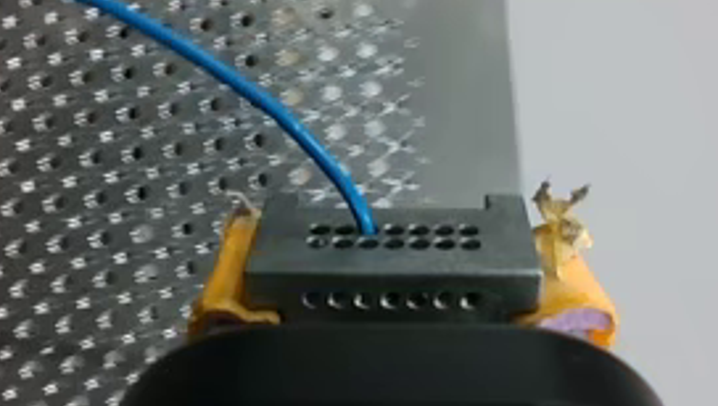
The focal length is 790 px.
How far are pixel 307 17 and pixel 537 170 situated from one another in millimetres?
140

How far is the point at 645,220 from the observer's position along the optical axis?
15.89 inches

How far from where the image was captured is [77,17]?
0.394 meters

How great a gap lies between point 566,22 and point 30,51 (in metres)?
0.267

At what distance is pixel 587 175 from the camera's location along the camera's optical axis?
0.402 meters

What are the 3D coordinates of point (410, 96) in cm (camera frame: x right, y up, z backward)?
(2.6, 5.4, -39.9)

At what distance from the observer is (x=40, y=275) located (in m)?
0.398

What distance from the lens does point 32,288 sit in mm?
398

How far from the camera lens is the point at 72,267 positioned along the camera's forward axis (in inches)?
15.66

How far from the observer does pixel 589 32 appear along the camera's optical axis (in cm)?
40.0

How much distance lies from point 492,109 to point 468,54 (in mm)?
31

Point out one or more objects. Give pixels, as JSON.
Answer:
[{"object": "blue cable", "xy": [164, 35]}, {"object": "black connector", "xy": [384, 254]}]

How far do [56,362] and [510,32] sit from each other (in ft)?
0.921

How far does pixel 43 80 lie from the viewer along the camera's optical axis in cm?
39.8

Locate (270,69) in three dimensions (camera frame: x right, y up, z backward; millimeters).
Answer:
(-44, 67, -397)
